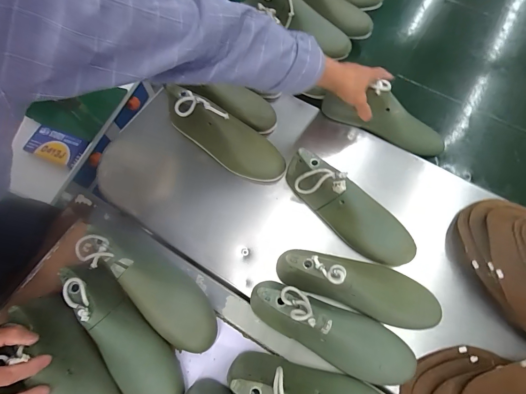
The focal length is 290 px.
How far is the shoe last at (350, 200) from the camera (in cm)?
48.6
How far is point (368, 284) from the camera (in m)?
0.397
